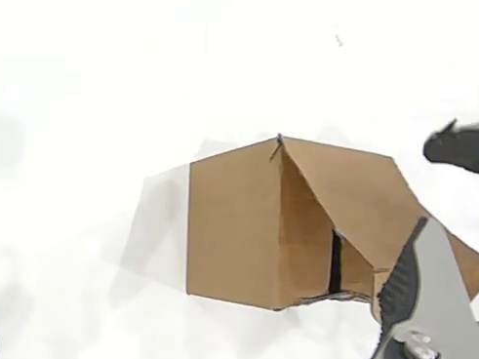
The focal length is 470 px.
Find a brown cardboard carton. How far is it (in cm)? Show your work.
Location: (292, 220)
Opposite edges: (305, 303), (311, 142)
Size in pixels = sqrt((311 - 305)**2 + (303 - 142)**2) = 161 px
True size ~ 7.4 cm
Depth = focal length * true size / size in pixels = 470 * 7.4 / 161 = 21.6 cm
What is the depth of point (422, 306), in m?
0.09
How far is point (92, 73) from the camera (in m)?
0.26
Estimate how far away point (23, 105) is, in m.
0.24
